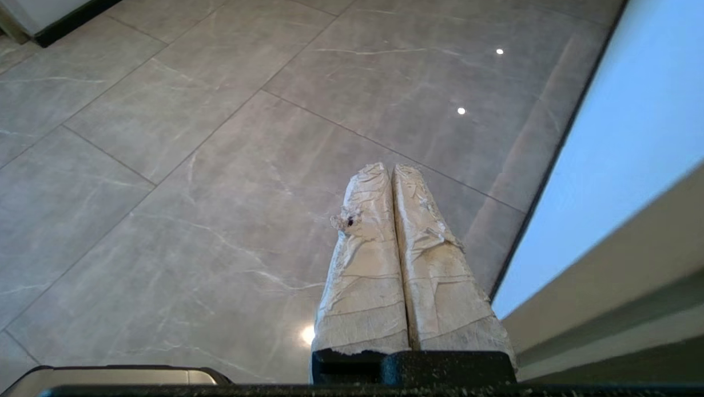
Prompt: Estimate depth: the surface at 348,101. Report lengths in cm.
Response: 105.7cm

Prompt: Which of the surface at 432,129 and the surface at 619,333 is the camera farther from?
Response: the surface at 432,129

Prompt: Let me check the distance from the surface at 432,129 to the surface at 479,225. Report lengths in cm.
Response: 30.1cm

Prompt: Depth difference? the surface at 87,30 vs. the surface at 576,125. Report lengths in cm.
Response: 42.6cm

Prompt: How far does the camera sit from the surface at 58,304? Report lengths in cm.
Response: 78.4cm

Prompt: Could you work out the distance between the surface at 87,30 and the surface at 348,101? Report lengths in cm.
Response: 99.8cm

